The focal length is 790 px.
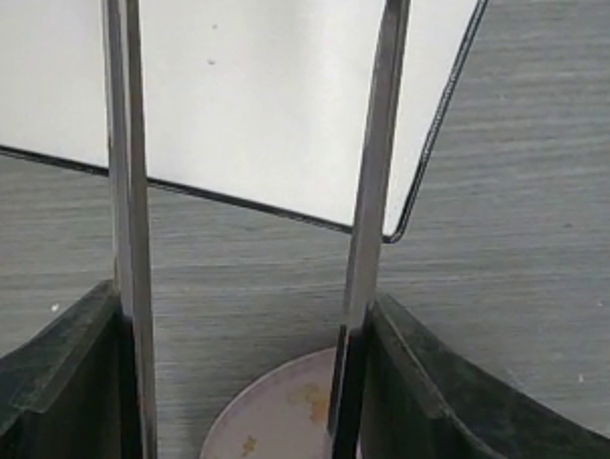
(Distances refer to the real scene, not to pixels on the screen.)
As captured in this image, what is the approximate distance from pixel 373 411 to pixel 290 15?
13.1cm

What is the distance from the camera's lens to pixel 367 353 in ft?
0.425

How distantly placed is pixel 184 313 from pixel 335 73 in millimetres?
108

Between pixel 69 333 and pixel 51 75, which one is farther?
pixel 51 75

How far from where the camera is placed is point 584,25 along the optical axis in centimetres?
24.7

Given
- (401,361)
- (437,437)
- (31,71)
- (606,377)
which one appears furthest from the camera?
(606,377)

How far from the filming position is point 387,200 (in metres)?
0.243

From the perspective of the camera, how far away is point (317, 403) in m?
0.275

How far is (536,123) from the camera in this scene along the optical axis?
0.859 ft

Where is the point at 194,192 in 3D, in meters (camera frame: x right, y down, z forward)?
(-0.034, -0.011, 0.241)

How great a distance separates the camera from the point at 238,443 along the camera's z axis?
0.286 meters

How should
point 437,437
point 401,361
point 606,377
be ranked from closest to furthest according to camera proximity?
1. point 437,437
2. point 401,361
3. point 606,377

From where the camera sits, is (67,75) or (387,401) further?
(67,75)

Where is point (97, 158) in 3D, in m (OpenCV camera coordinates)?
(-0.062, -0.021, 0.233)

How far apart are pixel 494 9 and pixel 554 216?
3.11 inches

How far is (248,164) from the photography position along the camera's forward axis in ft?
0.777

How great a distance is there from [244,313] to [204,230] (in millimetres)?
37

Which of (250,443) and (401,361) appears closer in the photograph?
(401,361)

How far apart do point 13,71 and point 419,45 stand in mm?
115

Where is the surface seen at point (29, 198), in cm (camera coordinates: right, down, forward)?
(-9.1, -1.0, 25.6)

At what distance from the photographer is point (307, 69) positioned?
226 mm

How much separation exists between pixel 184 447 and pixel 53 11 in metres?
0.183

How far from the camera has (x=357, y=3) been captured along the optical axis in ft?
0.718
